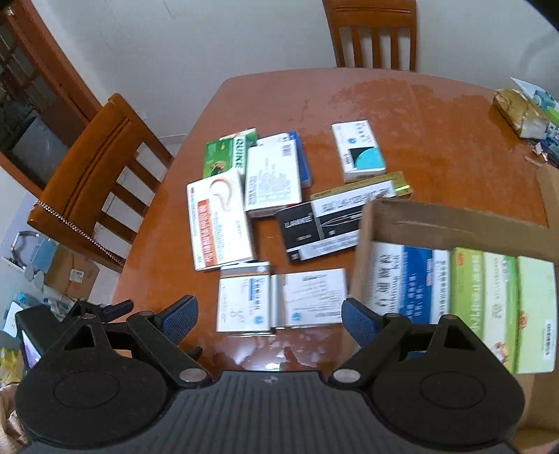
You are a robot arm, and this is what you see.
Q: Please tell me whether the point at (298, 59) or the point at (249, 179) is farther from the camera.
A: point at (298, 59)
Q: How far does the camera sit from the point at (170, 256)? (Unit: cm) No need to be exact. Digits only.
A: 40
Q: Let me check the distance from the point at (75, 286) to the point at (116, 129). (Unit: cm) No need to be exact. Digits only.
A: 120
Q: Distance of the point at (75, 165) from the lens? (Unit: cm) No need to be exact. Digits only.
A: 46
